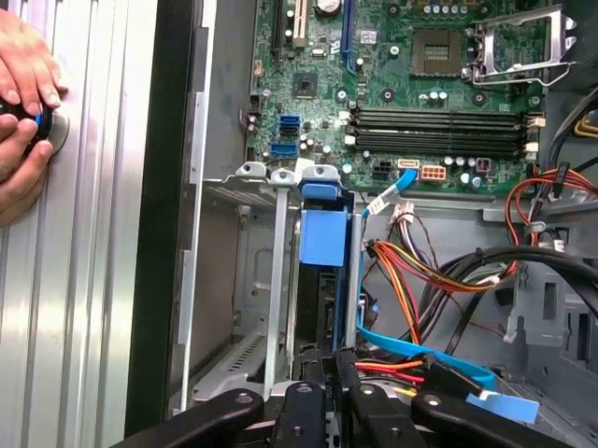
Estimate the true distance between pixel (303, 120) and pixel (246, 18). Roughly is fine. Reply in plain English. The vector from pixel (303, 120) to pixel (246, 18) has a length of 4 inches.
Which is the more faraway one, pixel (242, 180) or pixel (37, 68)? Reply in plain English. Of pixel (242, 180) and pixel (37, 68), the more distant from the viewpoint is pixel (37, 68).
Order pixel (132, 412) and pixel (77, 79) by distance to the camera: which is closest? Reply in plain English. In the comparison between pixel (132, 412) and pixel (77, 79), the closer to the camera is pixel (132, 412).
Report the depth value at pixel (246, 18). Roughly is fine. Reply in plain English. Pixel (246, 18) has a depth from the camera of 12 inches.
